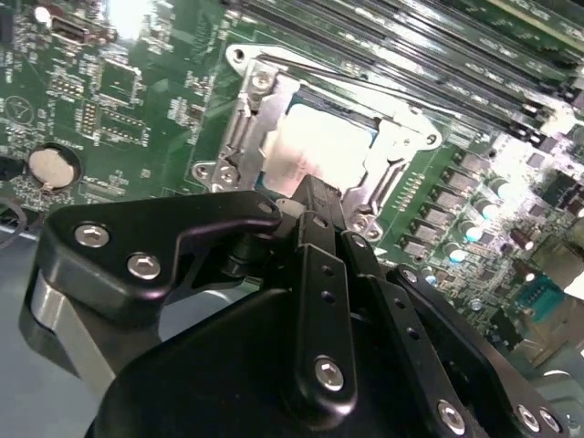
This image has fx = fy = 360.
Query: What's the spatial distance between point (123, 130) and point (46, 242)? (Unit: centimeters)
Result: 11.2 cm
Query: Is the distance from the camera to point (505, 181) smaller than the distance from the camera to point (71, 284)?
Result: no
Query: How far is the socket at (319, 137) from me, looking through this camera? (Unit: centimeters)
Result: 16.1 cm
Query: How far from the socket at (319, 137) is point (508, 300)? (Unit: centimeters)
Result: 16.0 cm
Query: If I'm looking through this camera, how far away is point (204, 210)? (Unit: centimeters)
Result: 9.9 cm
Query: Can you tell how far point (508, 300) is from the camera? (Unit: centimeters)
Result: 22.0 cm
